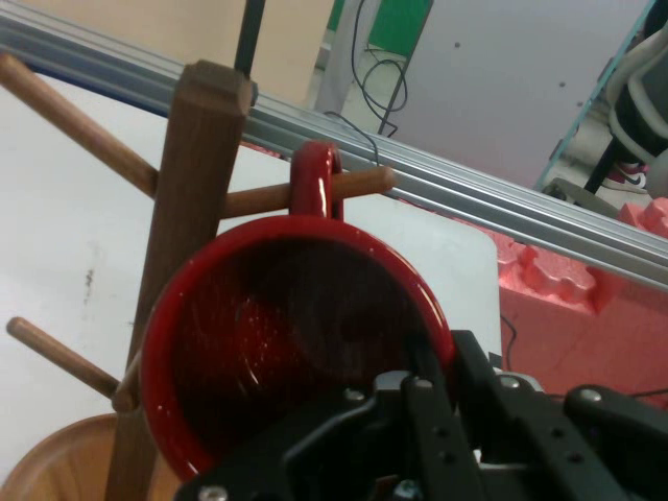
**Question:** Work out how far the point at (18, 248) is from the point at (469, 360). (in cm)
**Answer:** 48.8

**Question:** Guess how far the red mug near (261, 344) is from the lens. (in cm)
**Answer:** 22.5

**Question:** Quick check: how far is the red mug near (261, 344) from the point at (599, 167), in cm?
**Answer:** 174.6

**Question:** Find the distance between the point at (469, 360) and the camera. (in cm)
**Answer:** 16.0

